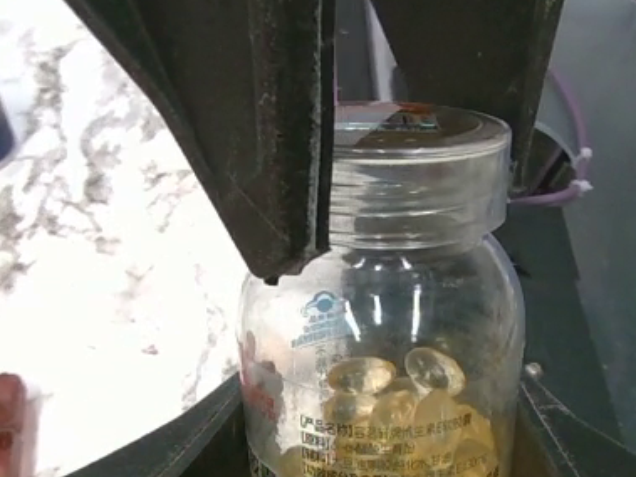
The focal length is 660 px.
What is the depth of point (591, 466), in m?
0.089
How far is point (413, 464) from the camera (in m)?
0.103
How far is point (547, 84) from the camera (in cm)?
57.5
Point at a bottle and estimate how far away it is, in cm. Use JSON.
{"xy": [381, 356], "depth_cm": 9.7}
